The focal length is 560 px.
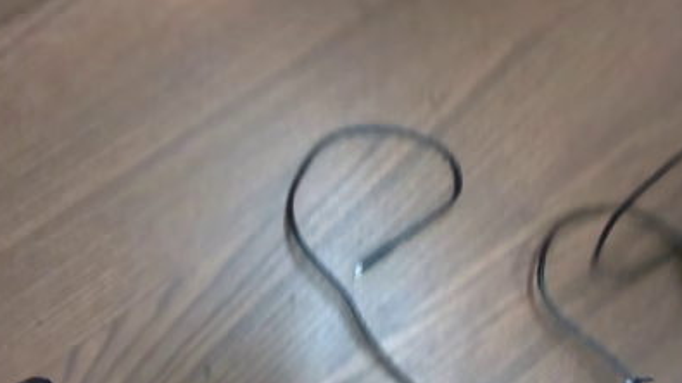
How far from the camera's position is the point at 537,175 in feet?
1.452

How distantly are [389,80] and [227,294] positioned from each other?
0.212 metres

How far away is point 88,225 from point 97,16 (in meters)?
0.175

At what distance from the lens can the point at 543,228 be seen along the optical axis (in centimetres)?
43.0

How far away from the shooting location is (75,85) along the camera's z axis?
439 millimetres

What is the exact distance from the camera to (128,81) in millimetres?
443

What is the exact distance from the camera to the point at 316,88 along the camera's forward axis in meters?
0.452

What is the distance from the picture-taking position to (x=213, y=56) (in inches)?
17.91

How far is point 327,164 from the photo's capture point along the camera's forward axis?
0.433 meters

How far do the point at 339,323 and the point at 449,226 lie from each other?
111 mm

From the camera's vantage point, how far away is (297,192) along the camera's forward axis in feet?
1.395

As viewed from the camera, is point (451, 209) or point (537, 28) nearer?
point (451, 209)

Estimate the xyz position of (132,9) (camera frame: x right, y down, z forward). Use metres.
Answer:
(-0.170, -0.148, 0.462)

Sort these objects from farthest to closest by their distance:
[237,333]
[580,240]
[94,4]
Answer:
[94,4] > [580,240] > [237,333]

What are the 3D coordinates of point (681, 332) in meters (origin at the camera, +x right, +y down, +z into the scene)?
(0.255, 0.106, 0.413)

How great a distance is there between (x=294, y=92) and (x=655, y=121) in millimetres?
298

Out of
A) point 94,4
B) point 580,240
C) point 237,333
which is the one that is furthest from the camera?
point 94,4

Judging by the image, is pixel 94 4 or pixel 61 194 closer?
pixel 61 194

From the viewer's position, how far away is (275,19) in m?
0.469

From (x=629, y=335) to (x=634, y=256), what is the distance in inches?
2.41

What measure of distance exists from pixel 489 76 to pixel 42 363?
0.399 metres

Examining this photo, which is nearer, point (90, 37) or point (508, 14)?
point (90, 37)

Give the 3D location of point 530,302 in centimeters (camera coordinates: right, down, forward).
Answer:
(14.1, 8.3, 41.2)
